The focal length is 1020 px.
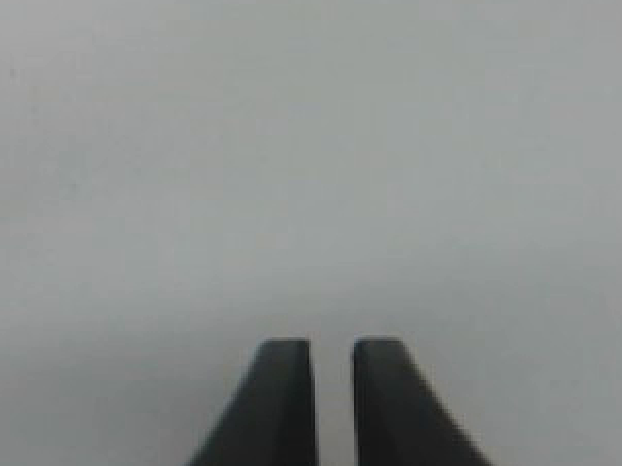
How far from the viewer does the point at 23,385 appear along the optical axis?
241mm

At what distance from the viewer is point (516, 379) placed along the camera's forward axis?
0.268 m

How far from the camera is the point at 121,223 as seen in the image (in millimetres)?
240

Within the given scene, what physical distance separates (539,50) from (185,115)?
9.4 centimetres

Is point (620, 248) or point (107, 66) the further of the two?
point (620, 248)

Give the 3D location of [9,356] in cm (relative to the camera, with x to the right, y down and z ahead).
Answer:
(-6.9, 2.8, 24.0)

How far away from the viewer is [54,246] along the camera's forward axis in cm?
23.8

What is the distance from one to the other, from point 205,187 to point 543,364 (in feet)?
0.330

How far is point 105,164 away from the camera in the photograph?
9.35 inches

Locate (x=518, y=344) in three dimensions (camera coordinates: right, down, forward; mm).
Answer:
(54, 29, 268)

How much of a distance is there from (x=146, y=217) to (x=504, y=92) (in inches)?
3.80

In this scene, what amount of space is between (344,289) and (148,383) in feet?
0.171

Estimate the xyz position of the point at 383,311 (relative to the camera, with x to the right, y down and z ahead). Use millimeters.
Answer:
(18, 20, 257)

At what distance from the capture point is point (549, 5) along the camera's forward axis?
10.34 inches

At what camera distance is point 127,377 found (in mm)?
245

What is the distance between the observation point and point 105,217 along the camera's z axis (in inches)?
9.40

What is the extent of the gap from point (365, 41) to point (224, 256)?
6.3 cm

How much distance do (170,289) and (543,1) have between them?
12.1 cm

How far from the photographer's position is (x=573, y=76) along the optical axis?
0.267 metres
